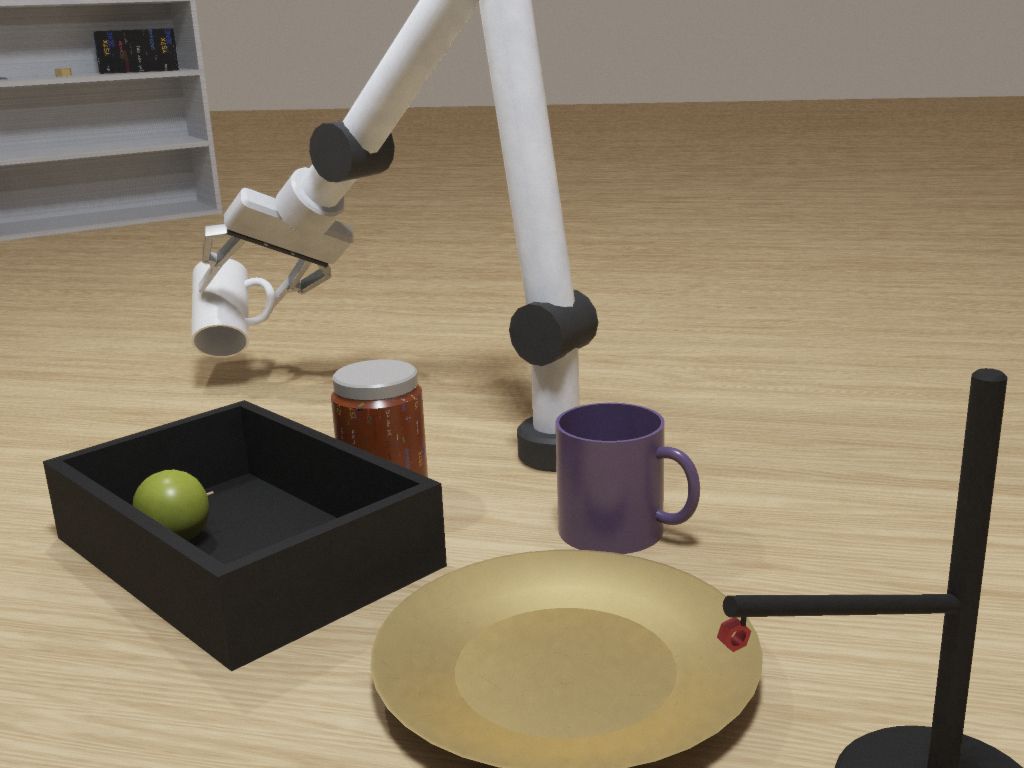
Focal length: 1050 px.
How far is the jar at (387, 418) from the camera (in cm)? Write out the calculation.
True span: about 8.0 cm
Edges: (333, 423), (423, 416)
Span in pixels = sqrt((423 - 333)^2 + (423 - 416)^2) = 90 px
Depth = focal length * true span / span in pixels = 1050 * 8.0 / 90 = 93.3 cm
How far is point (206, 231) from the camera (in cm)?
118.5
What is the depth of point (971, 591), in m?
0.534
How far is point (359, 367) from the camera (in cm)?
97.1
